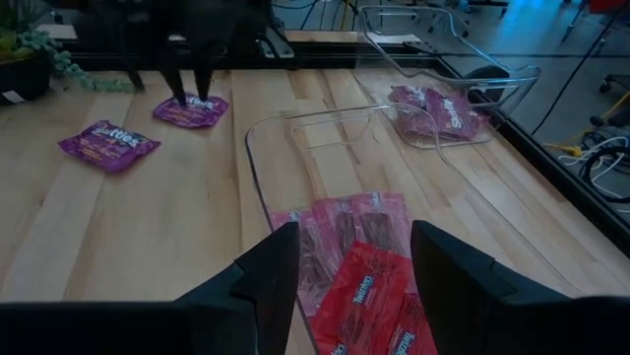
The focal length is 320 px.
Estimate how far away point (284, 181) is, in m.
0.359
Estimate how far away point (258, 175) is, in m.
0.363
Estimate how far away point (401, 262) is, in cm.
27.0
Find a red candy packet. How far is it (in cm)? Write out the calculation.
Location: (352, 321)
Edge pixels: (328, 293), (397, 316)
Size in pixels = √((397 - 328)² + (316 - 293)²) = 73 px
Physical size ≈ 5.4 cm
Distance = focal length · physical size / size in pixels = 320 · 5.4 / 73 = 23.7 cm
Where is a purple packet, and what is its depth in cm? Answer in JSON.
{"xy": [105, 146], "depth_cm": 35.4}
